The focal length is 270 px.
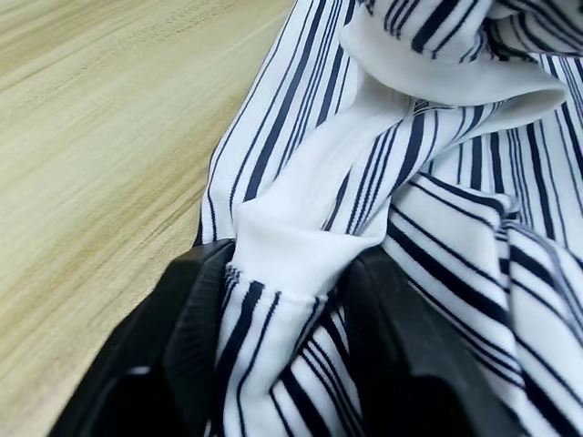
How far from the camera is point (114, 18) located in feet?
0.569

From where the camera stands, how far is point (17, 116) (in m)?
0.127

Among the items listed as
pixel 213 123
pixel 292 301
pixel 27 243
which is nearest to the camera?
pixel 292 301

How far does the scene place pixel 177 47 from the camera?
162 mm

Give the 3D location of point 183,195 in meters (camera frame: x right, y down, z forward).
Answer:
(-0.045, -0.016, 0.113)

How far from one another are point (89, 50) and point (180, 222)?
134 mm

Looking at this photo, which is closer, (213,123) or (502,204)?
(502,204)

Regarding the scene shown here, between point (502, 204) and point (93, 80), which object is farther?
point (93, 80)

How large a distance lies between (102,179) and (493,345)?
14.3 centimetres

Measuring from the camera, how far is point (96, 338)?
0.281ft

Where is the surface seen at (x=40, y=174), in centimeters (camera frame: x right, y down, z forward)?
(-10.4, -2.5, 11.3)

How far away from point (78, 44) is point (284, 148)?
148 millimetres

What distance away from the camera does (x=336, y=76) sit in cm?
14.1

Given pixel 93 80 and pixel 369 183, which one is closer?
pixel 369 183

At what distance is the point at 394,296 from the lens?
61 millimetres

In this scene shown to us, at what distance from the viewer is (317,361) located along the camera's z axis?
0.074 meters

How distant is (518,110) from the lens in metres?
0.112

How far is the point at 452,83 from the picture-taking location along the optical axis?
0.096 metres

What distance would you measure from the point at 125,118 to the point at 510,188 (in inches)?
6.65

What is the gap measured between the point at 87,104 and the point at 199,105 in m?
0.054

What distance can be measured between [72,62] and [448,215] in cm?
20.3

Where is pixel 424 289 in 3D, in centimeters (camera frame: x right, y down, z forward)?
(3.7, 1.6, 7.9)

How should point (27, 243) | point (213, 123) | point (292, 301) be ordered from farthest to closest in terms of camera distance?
point (213, 123), point (27, 243), point (292, 301)
